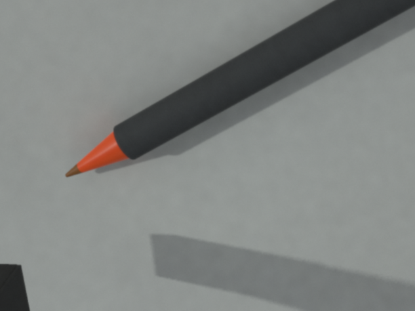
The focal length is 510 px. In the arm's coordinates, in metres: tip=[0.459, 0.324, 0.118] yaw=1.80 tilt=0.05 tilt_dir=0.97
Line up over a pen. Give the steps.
Pen: at (245, 76)
Spot straight below the gripper: (246, 233)
Error right in the image ~ -0.002 m
Error up in the image ~ 0.046 m
Image right, in the arm's axes = (cos(yaw), sin(yaw)) = (cos(1.80), sin(1.80)) = (-0.227, 0.974)
Image up, in the arm's axes = (-sin(yaw), cos(yaw)) = (-0.974, -0.227)
Move = error right * image right + error up * image up = -0.002 * (-0.227, 0.974) + 0.046 * (-0.974, -0.227) = (-0.044, -0.012) m
Target = tip + move = (0.459, 0.324) + (-0.044, -0.012) = (0.415, 0.312) m
Length of the move = sqrt((-0.044)**2 + (-0.012)**2) = 0.046 m
Lined up before the move (within 0.02 m)? 0.046 >= 0.02, so no
